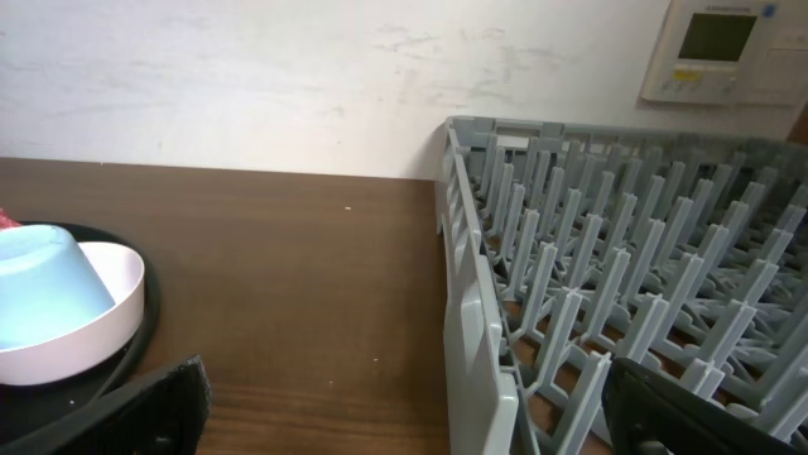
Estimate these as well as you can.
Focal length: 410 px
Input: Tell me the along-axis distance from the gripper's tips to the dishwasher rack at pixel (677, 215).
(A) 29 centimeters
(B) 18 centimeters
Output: (A)
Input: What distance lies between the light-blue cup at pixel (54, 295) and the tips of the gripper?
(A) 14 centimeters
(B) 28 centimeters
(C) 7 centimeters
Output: (B)
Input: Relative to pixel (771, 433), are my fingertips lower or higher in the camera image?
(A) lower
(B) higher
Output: (B)
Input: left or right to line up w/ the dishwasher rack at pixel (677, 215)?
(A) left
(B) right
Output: (B)
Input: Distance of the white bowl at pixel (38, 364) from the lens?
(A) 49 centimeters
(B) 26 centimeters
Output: (B)
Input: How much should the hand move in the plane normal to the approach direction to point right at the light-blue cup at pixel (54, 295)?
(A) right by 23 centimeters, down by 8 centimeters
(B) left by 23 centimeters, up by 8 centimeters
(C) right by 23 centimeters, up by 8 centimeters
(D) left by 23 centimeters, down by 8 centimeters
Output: (D)
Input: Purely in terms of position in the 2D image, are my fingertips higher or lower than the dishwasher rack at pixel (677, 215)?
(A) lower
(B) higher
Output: (A)
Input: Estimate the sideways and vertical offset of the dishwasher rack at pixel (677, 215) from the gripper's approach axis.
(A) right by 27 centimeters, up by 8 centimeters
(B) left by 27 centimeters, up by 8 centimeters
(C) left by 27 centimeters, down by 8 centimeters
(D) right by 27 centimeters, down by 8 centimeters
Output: (D)
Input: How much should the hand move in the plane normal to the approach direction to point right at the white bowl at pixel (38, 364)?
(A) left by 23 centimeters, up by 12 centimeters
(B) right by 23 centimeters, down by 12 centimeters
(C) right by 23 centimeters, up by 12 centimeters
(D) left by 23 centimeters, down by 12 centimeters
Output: (D)
